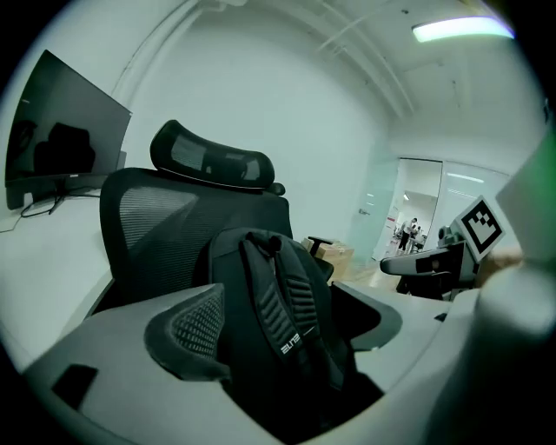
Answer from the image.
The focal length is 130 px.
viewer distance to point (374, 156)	2.05 metres.
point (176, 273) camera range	0.22 metres.
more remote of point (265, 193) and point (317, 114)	Point (317, 114).
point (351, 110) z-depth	1.61 metres.
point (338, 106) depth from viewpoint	1.48 metres.
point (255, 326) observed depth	0.20 metres.
